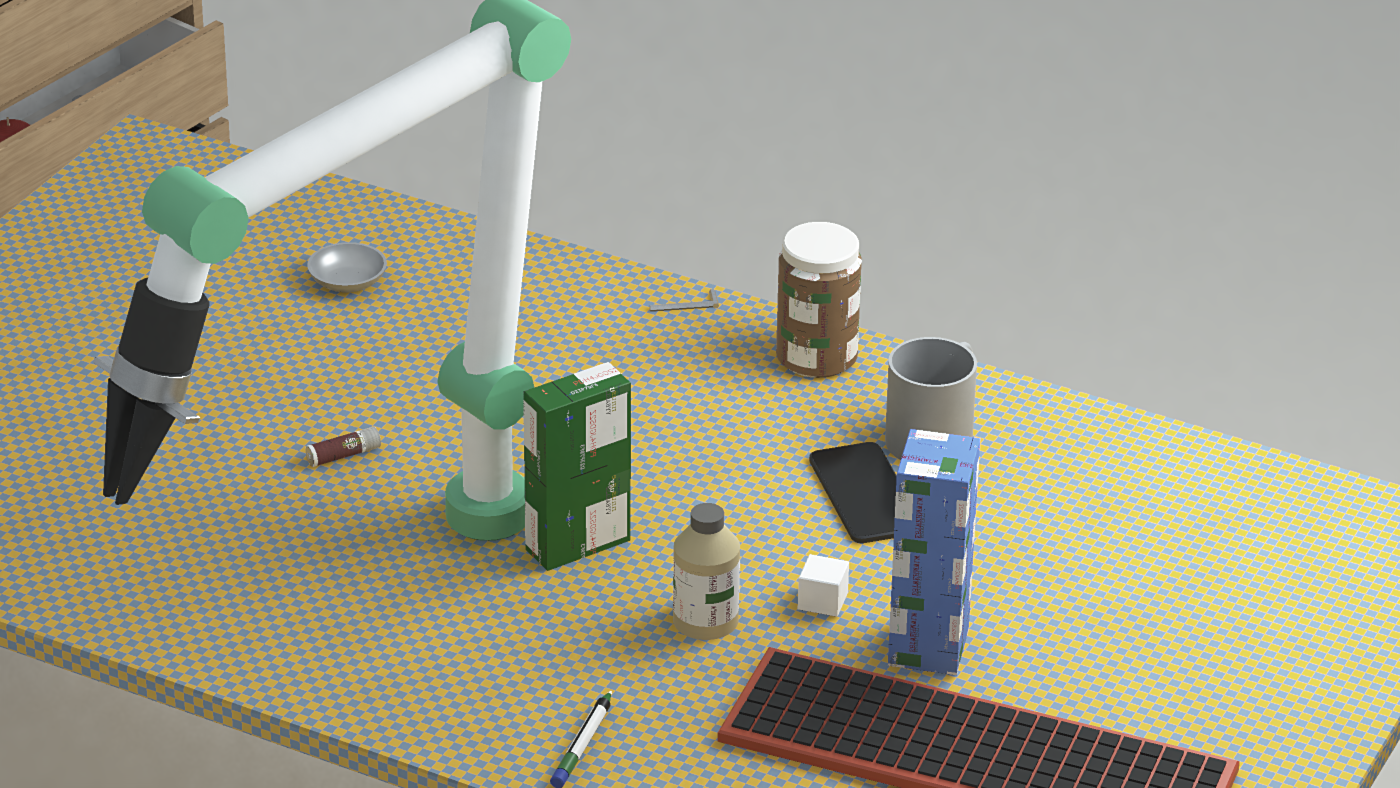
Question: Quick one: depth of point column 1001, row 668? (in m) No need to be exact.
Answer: around 3.8 meters

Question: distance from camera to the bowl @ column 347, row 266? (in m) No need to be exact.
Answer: around 4.4 meters

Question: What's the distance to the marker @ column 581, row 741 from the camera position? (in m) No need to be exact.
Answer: around 3.7 meters

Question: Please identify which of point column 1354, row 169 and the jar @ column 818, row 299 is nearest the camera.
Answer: the jar @ column 818, row 299

